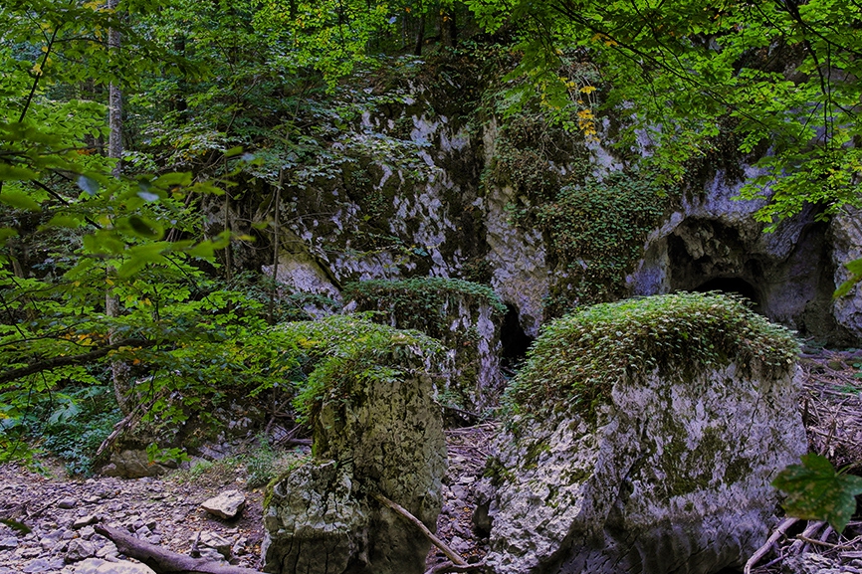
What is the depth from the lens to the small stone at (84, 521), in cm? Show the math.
Opposite edges: (71, 525), (99, 517)
Actual span across the line of sight ≈ 24.9 cm
Apparent span = √((99 − 71)² + (525 − 517)²) = 29 px
Focal length ≈ 520 px
Depth = focal length × actual span / apparent span = 520 × 24.9 / 29 = 446.5 cm
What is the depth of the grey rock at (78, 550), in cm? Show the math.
Opposite edges: (66, 550), (96, 550)
Actual span across the line of sight ≈ 23.3 cm
Apparent span = 96 − 66 = 30 px
Depth = focal length × actual span / apparent span = 520 × 23.3 / 30 = 403.9 cm
